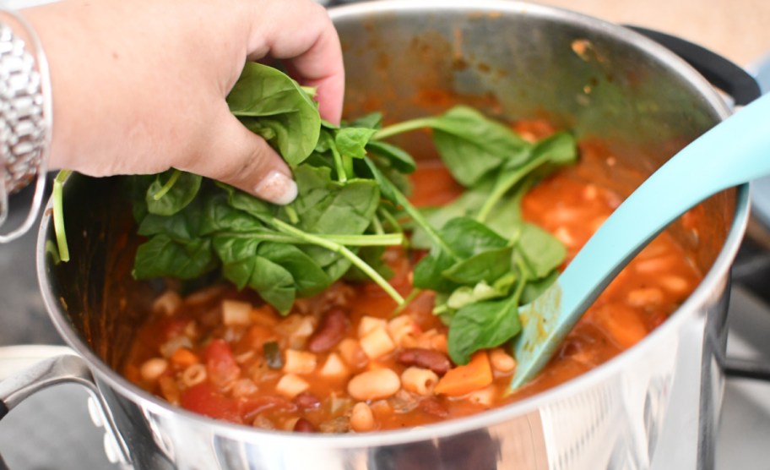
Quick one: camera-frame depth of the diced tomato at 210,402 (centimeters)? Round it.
41 cm
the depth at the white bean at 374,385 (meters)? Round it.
0.40 m
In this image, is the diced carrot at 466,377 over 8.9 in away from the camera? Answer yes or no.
Yes
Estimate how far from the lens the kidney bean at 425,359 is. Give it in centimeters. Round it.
40 cm
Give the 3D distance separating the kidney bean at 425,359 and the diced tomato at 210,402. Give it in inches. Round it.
3 in
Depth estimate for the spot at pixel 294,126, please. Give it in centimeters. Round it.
37 cm
